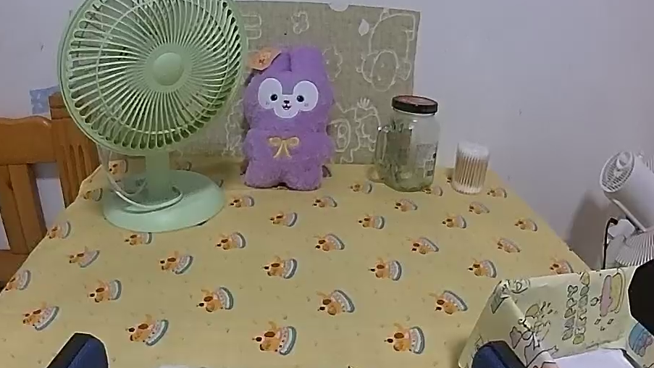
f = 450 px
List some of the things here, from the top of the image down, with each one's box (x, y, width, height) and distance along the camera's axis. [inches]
purple plush toy: [243, 47, 91, 144]; 25.4 in
glass jar: [374, 95, 66, 97]; 26.0 in
cotton swab container: [451, 142, 39, 52]; 26.5 in

